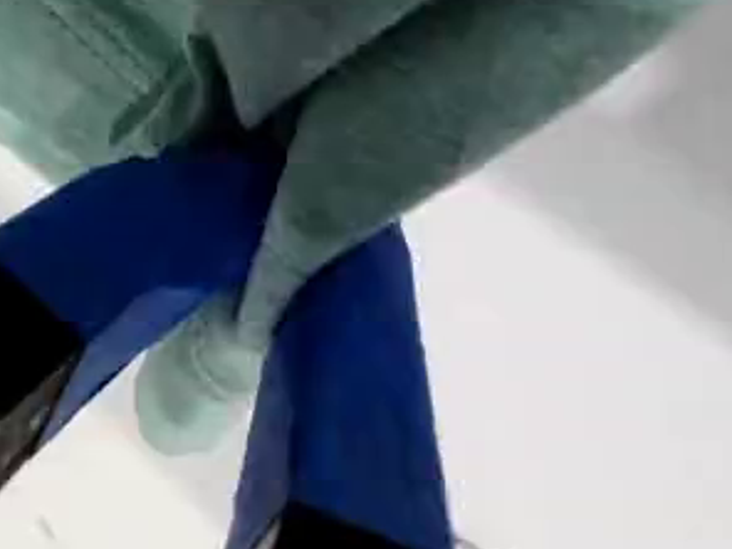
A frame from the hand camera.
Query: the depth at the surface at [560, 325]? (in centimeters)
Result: 17.4 centimeters
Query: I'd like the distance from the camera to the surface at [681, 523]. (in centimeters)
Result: 18.9 centimeters
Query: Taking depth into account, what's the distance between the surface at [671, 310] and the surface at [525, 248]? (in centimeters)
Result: 2.1 centimeters
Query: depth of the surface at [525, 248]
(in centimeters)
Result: 16.7 centimeters
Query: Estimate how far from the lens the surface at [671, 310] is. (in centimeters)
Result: 16.3 centimeters
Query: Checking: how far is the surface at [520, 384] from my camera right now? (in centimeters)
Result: 18.5 centimeters
